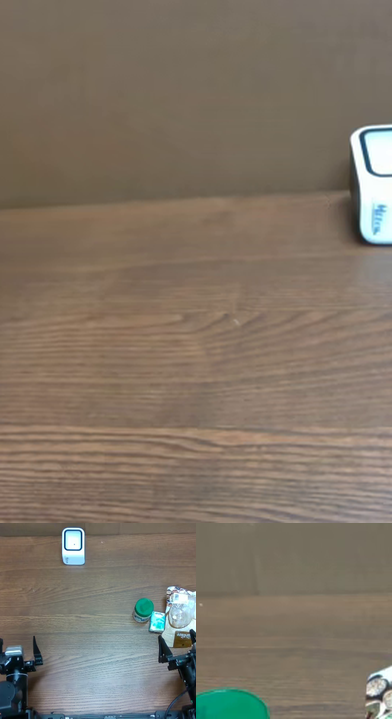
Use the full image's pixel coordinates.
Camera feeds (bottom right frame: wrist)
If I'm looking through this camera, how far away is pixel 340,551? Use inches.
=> 24.0 inches
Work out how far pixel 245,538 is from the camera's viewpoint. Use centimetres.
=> 62.0 centimetres
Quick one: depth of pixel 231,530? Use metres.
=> 0.618 metres
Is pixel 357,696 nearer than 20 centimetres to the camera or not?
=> no
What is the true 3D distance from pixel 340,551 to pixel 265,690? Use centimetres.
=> 25.5 centimetres
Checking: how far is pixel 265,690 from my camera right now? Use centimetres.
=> 43.9 centimetres
